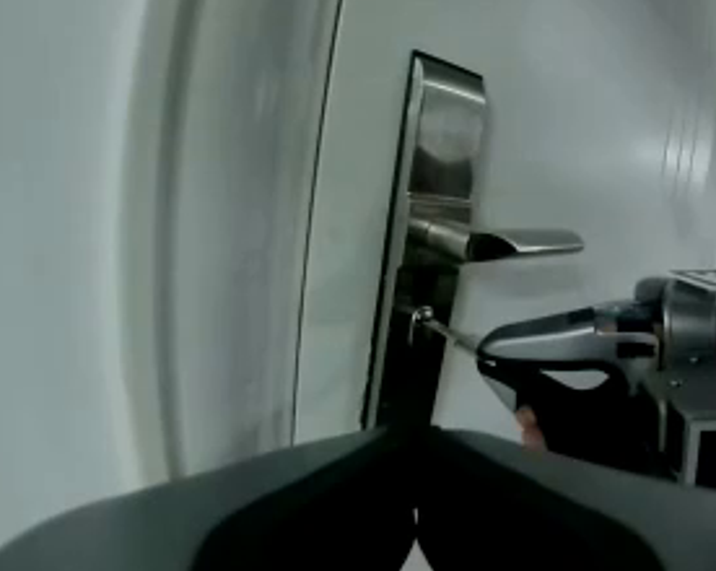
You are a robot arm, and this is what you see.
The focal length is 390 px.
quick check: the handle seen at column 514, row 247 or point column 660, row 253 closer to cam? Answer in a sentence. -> The handle seen at column 514, row 247 is nearer.
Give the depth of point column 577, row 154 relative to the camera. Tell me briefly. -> Close to 36.4 centimetres.
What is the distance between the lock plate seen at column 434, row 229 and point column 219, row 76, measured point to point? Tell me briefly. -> Around 17.1 centimetres, point to point.
